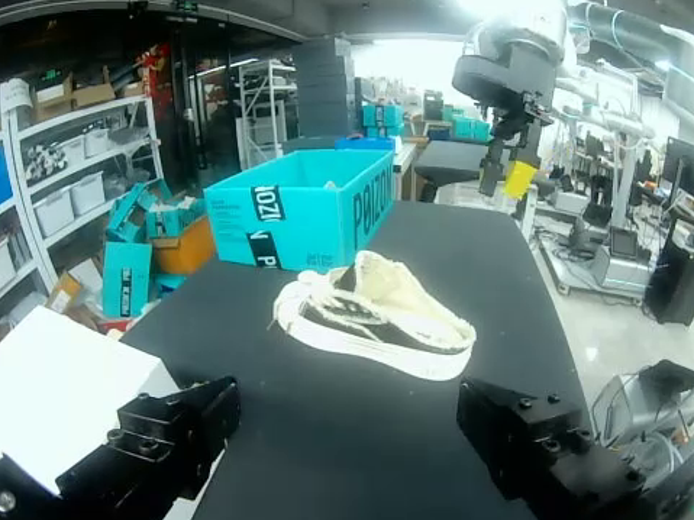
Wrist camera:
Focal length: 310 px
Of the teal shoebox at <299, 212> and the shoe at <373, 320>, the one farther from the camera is the teal shoebox.
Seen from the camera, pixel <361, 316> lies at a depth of 32.3cm.
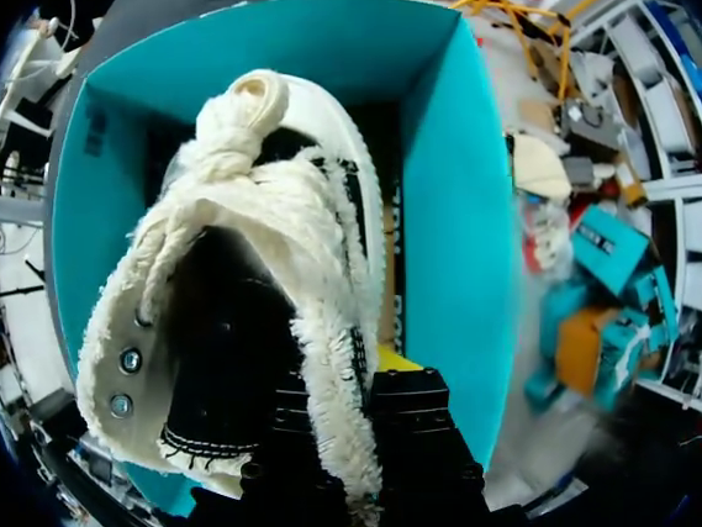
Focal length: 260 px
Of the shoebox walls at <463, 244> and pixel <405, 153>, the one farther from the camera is pixel <405, 153>.
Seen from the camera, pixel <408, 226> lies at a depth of 21.9cm.
